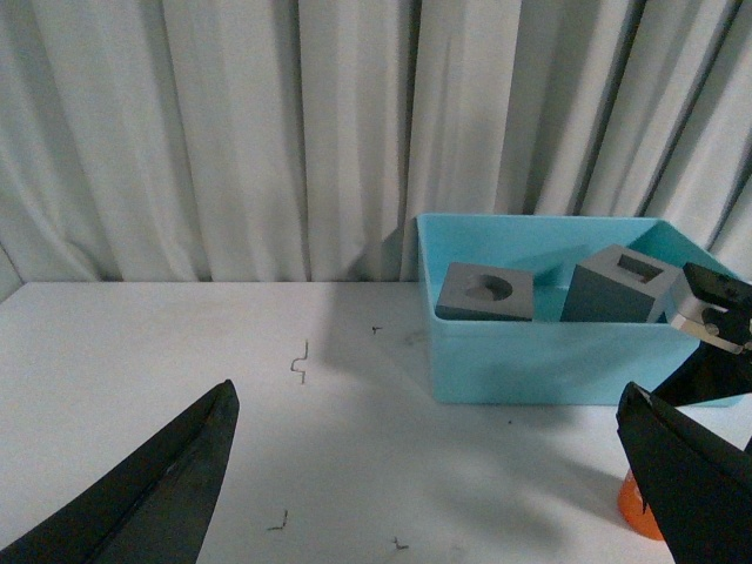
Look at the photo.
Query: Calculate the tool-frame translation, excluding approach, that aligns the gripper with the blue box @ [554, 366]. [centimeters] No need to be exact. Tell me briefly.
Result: It's 15 cm right and 20 cm down.
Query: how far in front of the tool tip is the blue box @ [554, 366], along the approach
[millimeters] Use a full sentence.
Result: Measured along the approach axis, the fingertips are short of the blue box @ [554, 366] by 252 mm.
